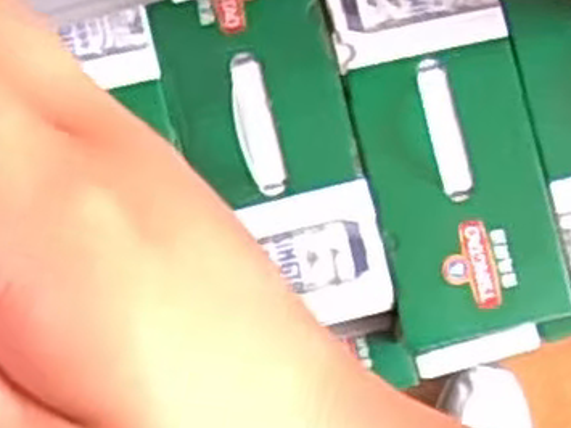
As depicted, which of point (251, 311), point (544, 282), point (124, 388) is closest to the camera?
point (124, 388)

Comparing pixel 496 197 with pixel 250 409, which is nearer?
pixel 250 409

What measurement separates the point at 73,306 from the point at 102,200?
0.060 ft

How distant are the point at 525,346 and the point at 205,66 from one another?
52.9 centimetres

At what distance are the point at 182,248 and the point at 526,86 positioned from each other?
2.472 feet

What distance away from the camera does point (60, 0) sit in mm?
818

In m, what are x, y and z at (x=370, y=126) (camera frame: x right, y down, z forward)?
(0.069, -0.071, 0.904)

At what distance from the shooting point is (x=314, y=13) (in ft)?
2.99

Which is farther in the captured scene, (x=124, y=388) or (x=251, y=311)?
(x=251, y=311)

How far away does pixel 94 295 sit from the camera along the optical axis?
171 mm

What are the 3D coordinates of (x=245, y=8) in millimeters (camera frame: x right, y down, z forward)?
(-31, -166, 914)

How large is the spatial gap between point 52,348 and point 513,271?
0.73m

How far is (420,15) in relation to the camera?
0.91 meters

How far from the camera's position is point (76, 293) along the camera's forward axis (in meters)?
0.17

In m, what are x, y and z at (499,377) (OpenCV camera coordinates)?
(0.261, 0.201, 1.348)

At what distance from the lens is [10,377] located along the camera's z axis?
0.566 ft

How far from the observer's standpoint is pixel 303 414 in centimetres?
19.5

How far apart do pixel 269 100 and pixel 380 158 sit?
101 mm

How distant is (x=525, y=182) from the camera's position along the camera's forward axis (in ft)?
2.89

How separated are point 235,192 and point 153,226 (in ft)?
2.40

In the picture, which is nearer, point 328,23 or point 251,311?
point 251,311

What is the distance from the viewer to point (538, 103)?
896 mm

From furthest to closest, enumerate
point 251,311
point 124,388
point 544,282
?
point 544,282, point 251,311, point 124,388
